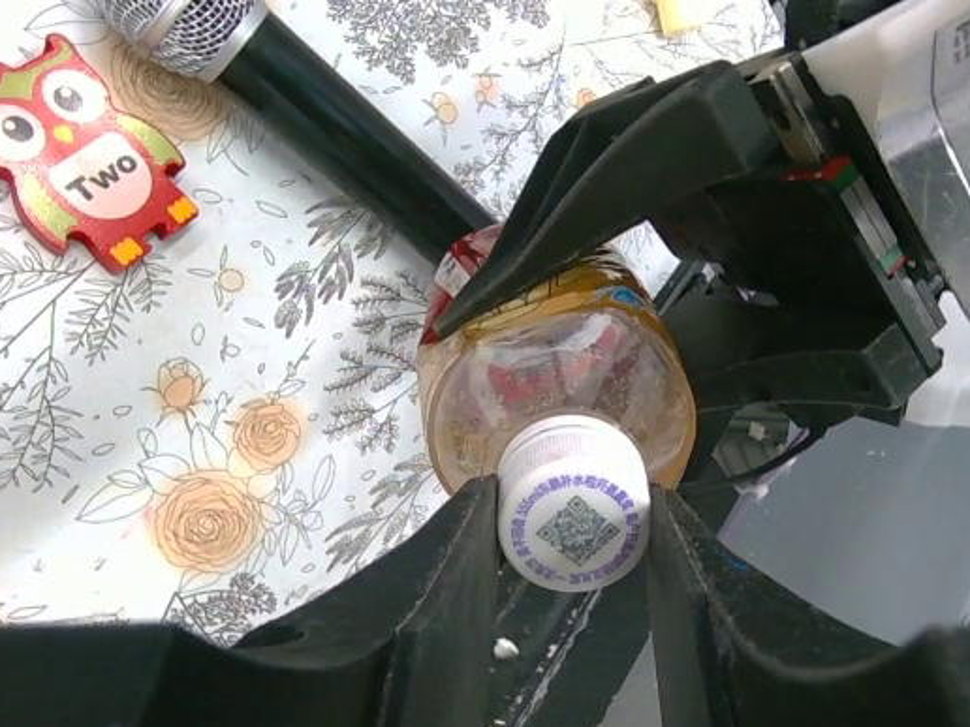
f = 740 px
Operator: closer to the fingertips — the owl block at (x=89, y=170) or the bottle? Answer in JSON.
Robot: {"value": "bottle"}
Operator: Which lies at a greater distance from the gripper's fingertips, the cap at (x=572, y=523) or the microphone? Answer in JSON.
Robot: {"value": "microphone"}
